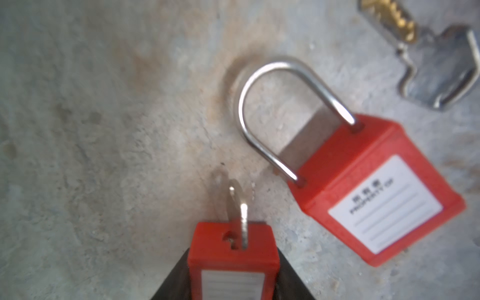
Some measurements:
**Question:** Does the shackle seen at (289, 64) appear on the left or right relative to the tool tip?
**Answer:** Going by the photo, right.

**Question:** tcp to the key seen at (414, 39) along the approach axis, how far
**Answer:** Roughly 0.8 cm.

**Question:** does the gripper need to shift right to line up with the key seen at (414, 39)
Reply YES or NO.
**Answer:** YES

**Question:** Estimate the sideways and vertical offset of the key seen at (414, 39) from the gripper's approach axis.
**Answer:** Move 6.4 cm to the right and 9.6 cm up.

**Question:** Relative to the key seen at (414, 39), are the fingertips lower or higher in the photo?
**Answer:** The fingertips are lower in the photo.

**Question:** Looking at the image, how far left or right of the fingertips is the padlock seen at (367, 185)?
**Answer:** Approximately 4.7 cm to the right.

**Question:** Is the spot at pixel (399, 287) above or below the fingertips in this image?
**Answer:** In the image, the spot at pixel (399, 287) is below the fingertips.

